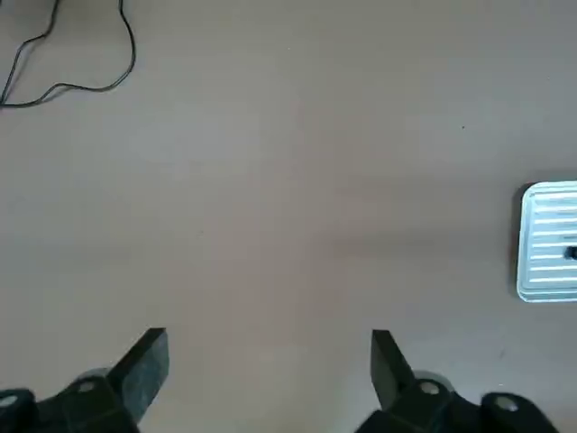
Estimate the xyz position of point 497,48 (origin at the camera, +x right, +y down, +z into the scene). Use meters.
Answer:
(0.310, -0.260, 0.519)

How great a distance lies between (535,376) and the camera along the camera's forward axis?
0.609 meters

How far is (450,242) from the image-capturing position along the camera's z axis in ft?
1.879

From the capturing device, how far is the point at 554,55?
1.699 ft

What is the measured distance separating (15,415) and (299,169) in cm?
49.8

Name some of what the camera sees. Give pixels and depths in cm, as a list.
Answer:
- tray [546,241]: 56.6 cm

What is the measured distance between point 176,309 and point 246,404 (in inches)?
8.63

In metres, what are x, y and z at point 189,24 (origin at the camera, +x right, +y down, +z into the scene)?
(-0.153, -0.300, 0.528)

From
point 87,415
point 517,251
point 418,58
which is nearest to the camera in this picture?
point 87,415

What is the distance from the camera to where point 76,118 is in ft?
1.834

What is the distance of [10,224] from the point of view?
59.3 cm

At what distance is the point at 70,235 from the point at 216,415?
41.5cm

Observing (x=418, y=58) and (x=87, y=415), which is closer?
(x=87, y=415)

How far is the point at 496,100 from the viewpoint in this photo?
0.532 meters

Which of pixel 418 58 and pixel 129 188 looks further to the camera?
pixel 129 188

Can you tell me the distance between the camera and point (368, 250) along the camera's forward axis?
22.84 inches

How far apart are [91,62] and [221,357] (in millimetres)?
534

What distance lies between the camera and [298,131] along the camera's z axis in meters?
0.550
